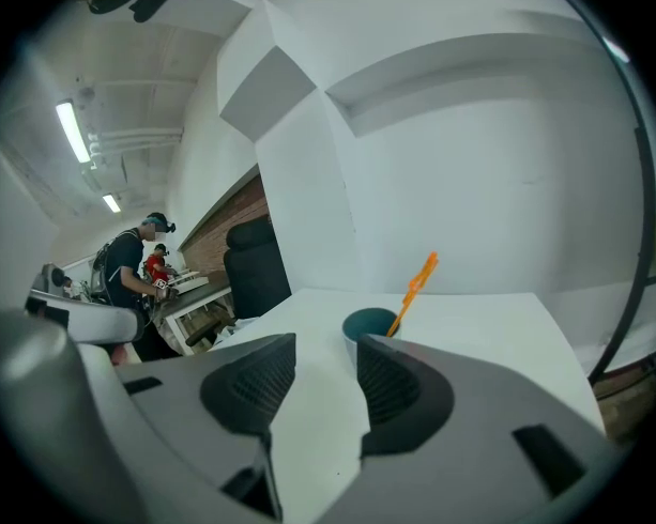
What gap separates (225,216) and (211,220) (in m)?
0.430

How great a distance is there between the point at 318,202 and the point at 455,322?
0.514 meters

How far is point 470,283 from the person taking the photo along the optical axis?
0.488 meters

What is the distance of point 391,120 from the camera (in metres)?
0.447

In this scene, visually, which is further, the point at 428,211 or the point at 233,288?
the point at 233,288

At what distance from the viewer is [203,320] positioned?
214.9 cm

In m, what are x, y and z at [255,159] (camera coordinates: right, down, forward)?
(-0.385, -0.542, 0.720)

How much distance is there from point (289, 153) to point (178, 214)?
10.167 feet

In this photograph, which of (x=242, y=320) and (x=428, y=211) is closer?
(x=428, y=211)

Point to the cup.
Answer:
[369,325]

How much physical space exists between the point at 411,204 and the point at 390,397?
59.5 centimetres

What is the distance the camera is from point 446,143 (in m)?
0.386

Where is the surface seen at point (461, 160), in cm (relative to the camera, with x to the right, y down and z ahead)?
(43.7, -32.2, 38.2)

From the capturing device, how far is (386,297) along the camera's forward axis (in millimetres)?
474

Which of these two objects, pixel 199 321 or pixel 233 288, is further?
pixel 199 321

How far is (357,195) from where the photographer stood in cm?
50.9

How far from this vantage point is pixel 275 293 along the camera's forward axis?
0.877m

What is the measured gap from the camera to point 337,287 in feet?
1.966
